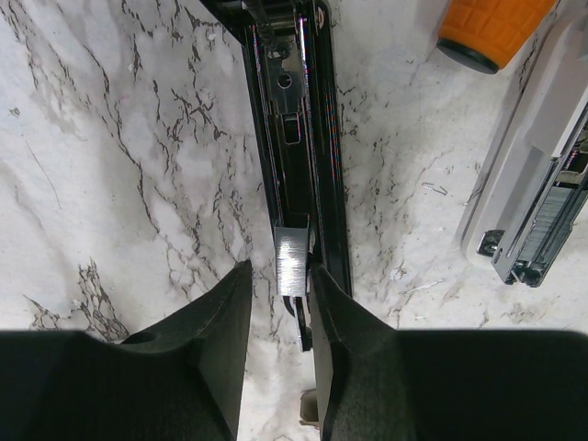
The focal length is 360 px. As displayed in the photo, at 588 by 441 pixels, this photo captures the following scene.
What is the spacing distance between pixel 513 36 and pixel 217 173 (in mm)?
119

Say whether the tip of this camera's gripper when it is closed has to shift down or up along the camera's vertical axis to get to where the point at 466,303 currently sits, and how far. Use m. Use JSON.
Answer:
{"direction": "down", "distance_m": 0.024}

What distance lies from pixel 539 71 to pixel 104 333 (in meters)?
0.261

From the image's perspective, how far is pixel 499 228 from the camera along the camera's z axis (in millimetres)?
153

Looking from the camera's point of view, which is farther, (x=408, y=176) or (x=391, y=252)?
(x=391, y=252)

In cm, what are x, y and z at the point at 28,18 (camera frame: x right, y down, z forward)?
(-10.0, -7.7, 13.3)

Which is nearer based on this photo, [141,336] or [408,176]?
[141,336]

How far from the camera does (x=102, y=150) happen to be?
159mm

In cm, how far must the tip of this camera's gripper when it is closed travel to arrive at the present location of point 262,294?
5.6

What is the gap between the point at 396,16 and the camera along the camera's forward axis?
12.5cm

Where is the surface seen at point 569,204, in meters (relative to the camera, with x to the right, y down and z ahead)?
(0.101, -0.008, 0.132)

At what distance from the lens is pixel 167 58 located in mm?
137

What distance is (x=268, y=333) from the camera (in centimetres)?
21.6

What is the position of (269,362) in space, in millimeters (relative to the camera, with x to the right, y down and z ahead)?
(-18, 88, 231)

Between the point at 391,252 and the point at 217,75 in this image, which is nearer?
the point at 217,75

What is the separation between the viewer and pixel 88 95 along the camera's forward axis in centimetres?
14.7

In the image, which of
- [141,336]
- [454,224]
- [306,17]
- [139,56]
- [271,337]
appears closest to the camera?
[141,336]

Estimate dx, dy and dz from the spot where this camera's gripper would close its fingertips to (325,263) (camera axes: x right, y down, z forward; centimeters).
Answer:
(2.0, -0.1, 1.9)

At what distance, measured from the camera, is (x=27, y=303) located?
216 mm

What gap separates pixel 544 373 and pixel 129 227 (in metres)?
0.184

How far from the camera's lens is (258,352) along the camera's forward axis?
226 mm

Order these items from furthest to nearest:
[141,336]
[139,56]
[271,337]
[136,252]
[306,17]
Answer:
[271,337] > [136,252] > [139,56] > [306,17] > [141,336]

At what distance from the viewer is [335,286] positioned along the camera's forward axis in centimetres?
11.4

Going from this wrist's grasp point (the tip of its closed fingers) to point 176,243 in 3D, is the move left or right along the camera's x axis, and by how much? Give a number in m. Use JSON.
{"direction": "left", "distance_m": 0.055}

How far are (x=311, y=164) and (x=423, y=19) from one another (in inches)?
2.51

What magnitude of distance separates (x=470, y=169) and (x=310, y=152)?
72 mm

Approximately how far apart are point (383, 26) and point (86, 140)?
131mm
